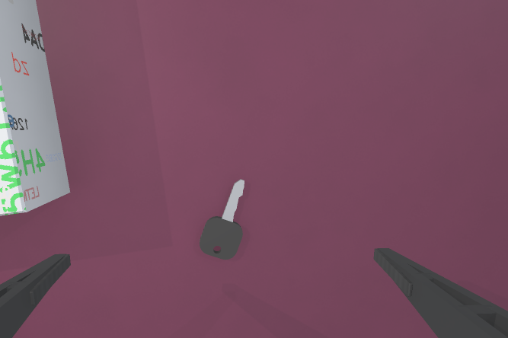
Relative to the jaws, the side-to-side position of the spot at pixel (427,200) is 10.6 centimetres right.
In this image, the spot at pixel (504,186) sits on the gripper's right.
The spot at pixel (186,236) is positioned to the gripper's left.
